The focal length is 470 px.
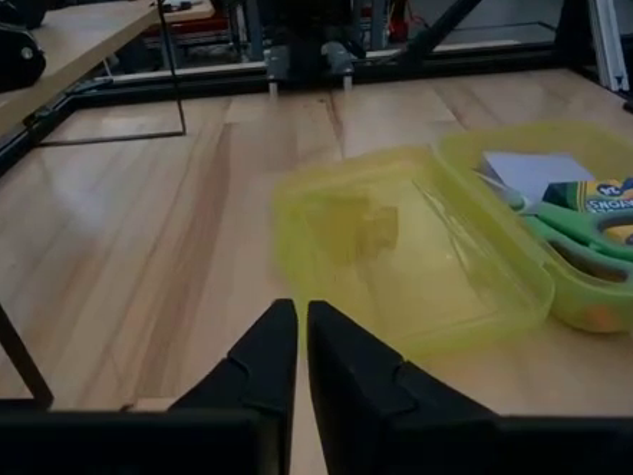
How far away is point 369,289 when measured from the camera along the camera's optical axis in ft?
1.065

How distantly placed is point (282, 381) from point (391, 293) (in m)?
0.259

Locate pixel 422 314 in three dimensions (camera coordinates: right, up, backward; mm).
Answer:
(66, -49, -302)

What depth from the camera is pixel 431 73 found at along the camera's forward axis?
0.712 m

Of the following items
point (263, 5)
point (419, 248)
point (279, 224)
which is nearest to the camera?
point (419, 248)

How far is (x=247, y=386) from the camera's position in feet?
0.209

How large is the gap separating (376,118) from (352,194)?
19.9 centimetres

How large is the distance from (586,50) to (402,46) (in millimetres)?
277

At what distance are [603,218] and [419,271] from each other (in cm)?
11.9

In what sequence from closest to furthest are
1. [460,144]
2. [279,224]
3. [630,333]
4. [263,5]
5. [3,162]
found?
[630,333], [279,224], [460,144], [3,162], [263,5]

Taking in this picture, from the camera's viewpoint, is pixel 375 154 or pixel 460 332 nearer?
pixel 460 332

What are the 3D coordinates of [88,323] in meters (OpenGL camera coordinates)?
(-0.157, -0.059, -0.304)

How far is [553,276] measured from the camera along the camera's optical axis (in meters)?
0.283

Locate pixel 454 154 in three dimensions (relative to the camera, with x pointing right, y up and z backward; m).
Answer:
(0.129, 0.079, -0.459)

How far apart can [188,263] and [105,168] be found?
22.5 cm

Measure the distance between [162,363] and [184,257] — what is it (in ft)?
0.355

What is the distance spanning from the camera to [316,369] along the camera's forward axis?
3.63 inches

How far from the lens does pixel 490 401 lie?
249 mm

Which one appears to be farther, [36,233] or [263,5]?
[263,5]

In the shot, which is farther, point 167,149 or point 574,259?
point 167,149

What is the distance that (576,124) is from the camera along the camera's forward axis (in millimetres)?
474

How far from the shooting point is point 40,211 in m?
0.434

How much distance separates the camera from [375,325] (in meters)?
0.298
